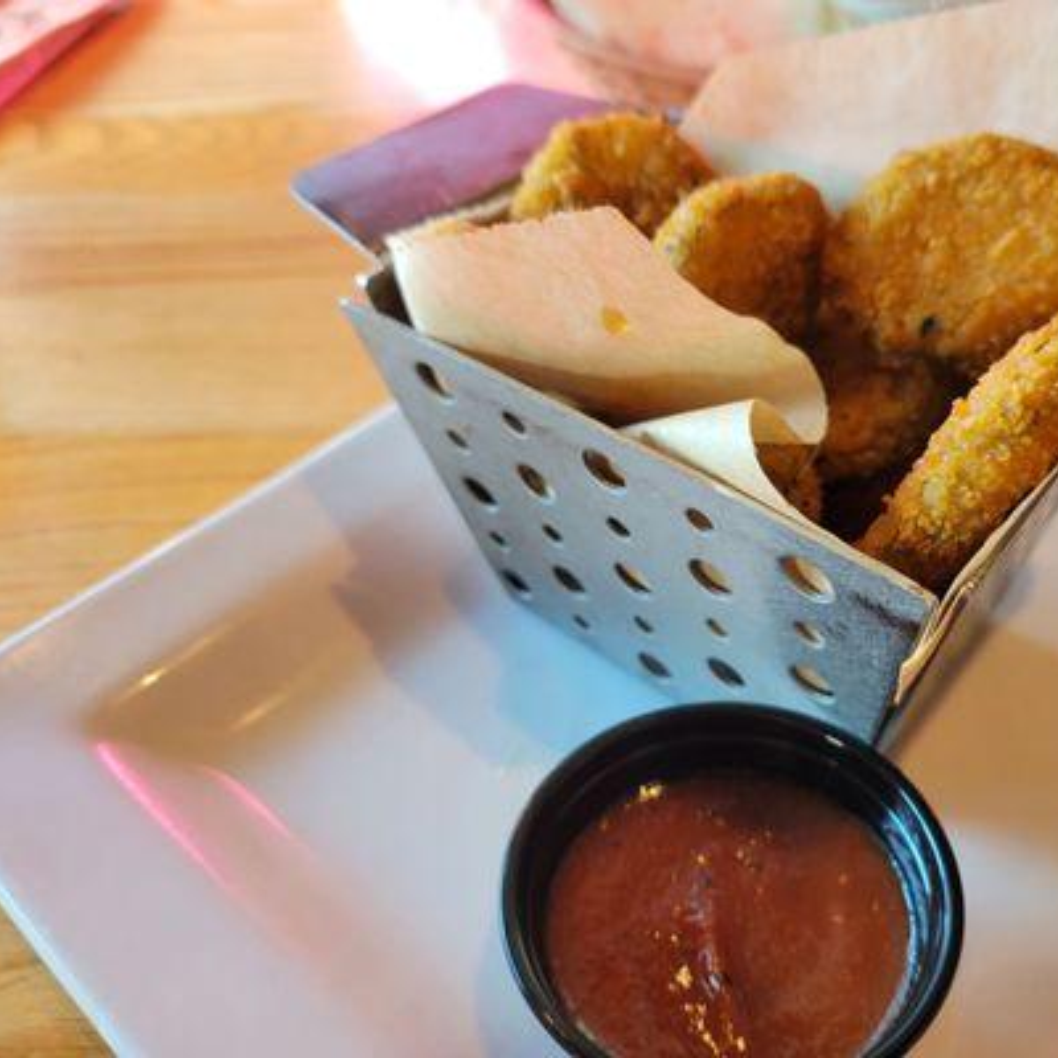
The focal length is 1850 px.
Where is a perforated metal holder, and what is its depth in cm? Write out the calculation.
Position in the image: (630, 498)
Endpoints: (297, 181), (892, 720)
Span in pixels = √((892 - 297)² + (720 - 181)²) = 803 px
Physical span ≈ 13.8 cm
Depth = focal length × physical span / span in pixels = 1850 × 13.8 / 803 = 31.8 cm
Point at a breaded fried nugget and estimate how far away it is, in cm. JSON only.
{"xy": [966, 249], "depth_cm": 34.3}
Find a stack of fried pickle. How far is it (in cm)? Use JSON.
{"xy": [887, 316], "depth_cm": 34.4}
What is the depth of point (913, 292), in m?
0.342
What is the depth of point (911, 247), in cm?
34.2
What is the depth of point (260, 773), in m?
0.341
